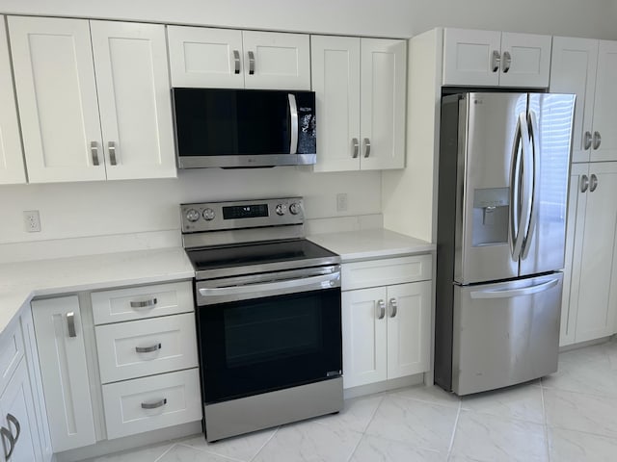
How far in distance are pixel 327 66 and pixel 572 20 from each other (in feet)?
6.31

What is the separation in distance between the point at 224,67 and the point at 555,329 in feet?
7.66

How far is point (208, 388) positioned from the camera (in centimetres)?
218

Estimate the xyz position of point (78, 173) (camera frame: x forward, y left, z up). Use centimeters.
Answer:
(217, 108, 27)

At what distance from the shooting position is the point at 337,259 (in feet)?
7.57

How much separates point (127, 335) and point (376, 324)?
4.14ft

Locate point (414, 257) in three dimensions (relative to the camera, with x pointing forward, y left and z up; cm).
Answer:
(254, -58, -15)

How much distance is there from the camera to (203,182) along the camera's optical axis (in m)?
2.64

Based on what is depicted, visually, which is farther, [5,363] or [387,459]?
[387,459]

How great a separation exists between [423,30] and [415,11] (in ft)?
0.38

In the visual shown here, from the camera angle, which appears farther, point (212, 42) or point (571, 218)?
point (571, 218)

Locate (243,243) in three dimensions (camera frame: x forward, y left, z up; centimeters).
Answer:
(267, 37, -7)

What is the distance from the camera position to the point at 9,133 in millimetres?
2045

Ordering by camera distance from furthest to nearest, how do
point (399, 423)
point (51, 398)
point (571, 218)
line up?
point (571, 218), point (399, 423), point (51, 398)

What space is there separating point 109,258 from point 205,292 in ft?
2.16

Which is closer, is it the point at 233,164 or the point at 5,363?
the point at 5,363

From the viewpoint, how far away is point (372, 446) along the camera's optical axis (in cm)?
223

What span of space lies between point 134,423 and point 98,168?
1206 mm

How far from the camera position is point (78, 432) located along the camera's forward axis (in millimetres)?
2070

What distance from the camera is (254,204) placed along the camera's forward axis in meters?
2.68

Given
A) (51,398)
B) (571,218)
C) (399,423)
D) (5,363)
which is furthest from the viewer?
(571,218)

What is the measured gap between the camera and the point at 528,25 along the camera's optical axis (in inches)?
120

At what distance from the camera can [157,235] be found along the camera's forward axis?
102 inches
